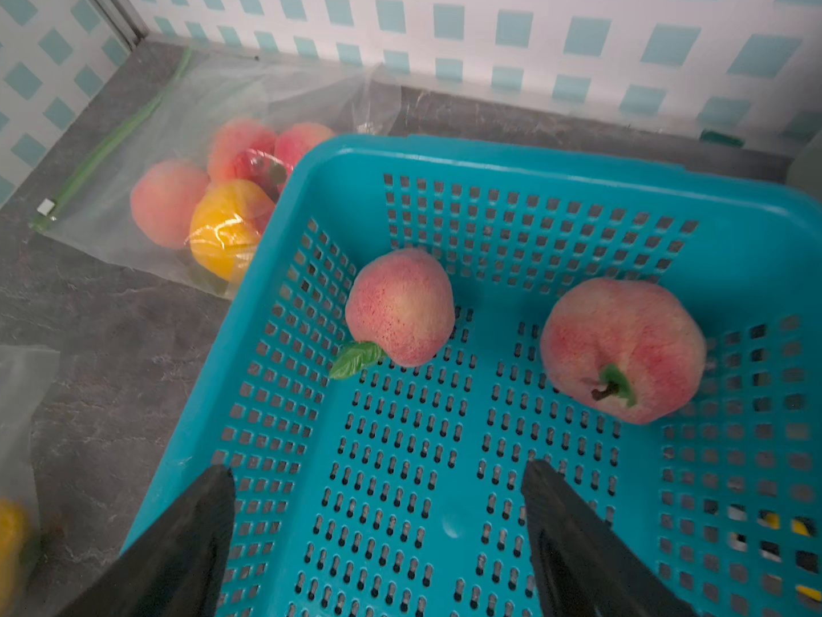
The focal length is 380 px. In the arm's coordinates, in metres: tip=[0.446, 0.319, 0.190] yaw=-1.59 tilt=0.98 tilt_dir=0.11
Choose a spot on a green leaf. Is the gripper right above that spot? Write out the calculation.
Green leaf: pixel (356, 357)
Going straight down, the gripper lands at: (428, 504)
Gap right in the image ≈ -0.043 m
Gap up in the image ≈ 0.082 m
Image right, in the arm's axes = (cos(yaw), sin(yaw)) = (cos(-1.59), sin(-1.59)) = (-0.019, -1.000)
Image up, in the arm's axes = (-sin(yaw), cos(yaw)) = (1.000, -0.019)
Move = gap right * image right + gap up * image up = -0.043 * (-0.019, -1.000) + 0.082 * (1.000, -0.019) = (0.083, 0.041) m
Target = tip + move = (0.446, 0.319) + (0.083, 0.041) = (0.529, 0.360) m
Length of the move = sqrt(0.083^2 + 0.041^2) = 0.093 m
Lined up (within 0.02 m)? 0.093 >= 0.02, so no
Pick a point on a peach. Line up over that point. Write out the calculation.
Peach: pixel (400, 304)
Going straight down, the gripper lands at: (428, 504)
Gap right in the image ≈ -0.006 m
Gap up in the image ≈ 0.095 m
Image right, in the arm's axes = (cos(yaw), sin(yaw)) = (cos(-1.59), sin(-1.59)) = (-0.019, -1.000)
Image up, in the arm's axes = (-sin(yaw), cos(yaw)) = (1.000, -0.019)
Move = gap right * image right + gap up * image up = -0.006 * (-0.019, -1.000) + 0.095 * (1.000, -0.019) = (0.095, 0.004) m
Target = tip + move = (0.446, 0.319) + (0.095, 0.004) = (0.541, 0.323) m
Length of the move = sqrt(0.095^2 + 0.004^2) = 0.095 m
Lined up before moving (within 0.02 m)? 0.095 >= 0.02, so no
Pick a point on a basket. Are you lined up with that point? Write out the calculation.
Basket: pixel (519, 167)
Going straight down, the gripper lands at: (428, 504)
Gap right in the image ≈ 0.065 m
Gap up in the image ≈ 0.146 m
Image right, in the arm's axes = (cos(yaw), sin(yaw)) = (cos(-1.59), sin(-1.59)) = (-0.019, -1.000)
Image up, in the arm's axes = (-sin(yaw), cos(yaw)) = (1.000, -0.019)
Move = gap right * image right + gap up * image up = 0.065 * (-0.019, -1.000) + 0.146 * (1.000, -0.019) = (0.145, -0.068) m
Target = tip + move = (0.446, 0.319) + (0.145, -0.068) = (0.591, 0.251) m
Length of the move = sqrt(0.145^2 + (-0.068)^2) = 0.160 m
Lined up (within 0.02 m)? 0.160 >= 0.02, so no
